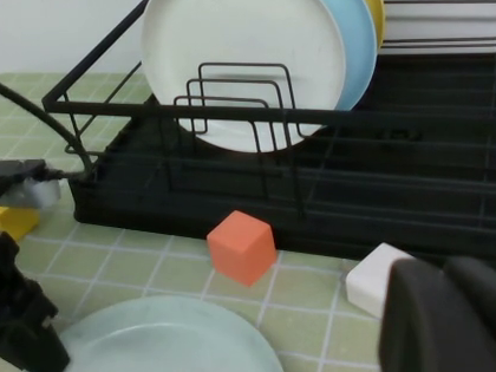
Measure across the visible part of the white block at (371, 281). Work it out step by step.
Physical span: about 4.8 cm
Endpoints: (359, 306), (389, 246)
Span in the image = sqrt((389 - 359)^2 + (306 - 246)^2) = 67 px
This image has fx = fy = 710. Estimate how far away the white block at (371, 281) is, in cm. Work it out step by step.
Distance = focal length * physical span / span in the image = 710 * 4.8 / 67 = 50.9 cm
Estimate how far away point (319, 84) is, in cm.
61.4
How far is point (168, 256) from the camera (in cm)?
59.6
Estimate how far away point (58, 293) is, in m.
0.589
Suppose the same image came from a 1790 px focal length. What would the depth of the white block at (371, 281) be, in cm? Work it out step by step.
Distance = focal length * physical span / span in the image = 1790 * 4.8 / 67 = 128.2 cm
